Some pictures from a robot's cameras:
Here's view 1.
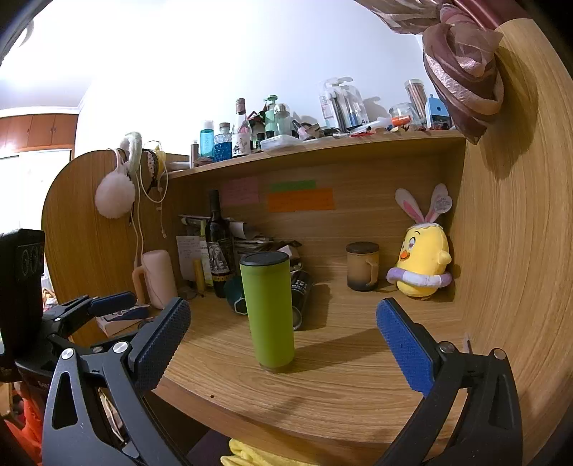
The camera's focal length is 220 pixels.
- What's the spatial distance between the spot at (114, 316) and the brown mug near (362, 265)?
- about 630 mm
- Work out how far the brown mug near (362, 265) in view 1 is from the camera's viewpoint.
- about 523 mm
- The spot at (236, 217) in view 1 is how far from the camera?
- about 756 mm
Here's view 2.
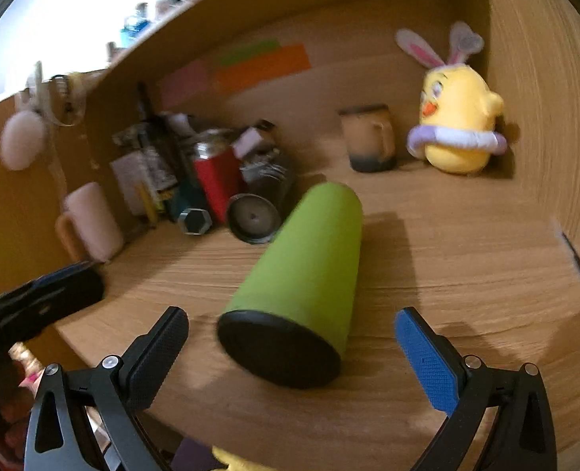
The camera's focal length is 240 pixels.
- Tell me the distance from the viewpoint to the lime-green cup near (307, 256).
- about 132 mm
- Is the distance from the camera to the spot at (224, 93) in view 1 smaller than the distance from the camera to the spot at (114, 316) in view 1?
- no
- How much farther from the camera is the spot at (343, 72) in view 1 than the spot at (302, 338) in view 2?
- 434 mm
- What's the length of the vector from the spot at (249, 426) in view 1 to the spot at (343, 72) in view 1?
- about 862 mm
